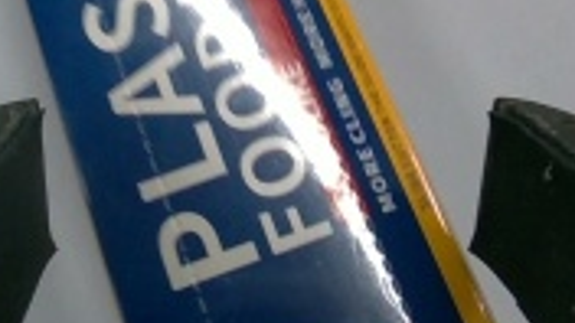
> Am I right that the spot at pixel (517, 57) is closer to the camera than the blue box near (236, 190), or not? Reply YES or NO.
NO
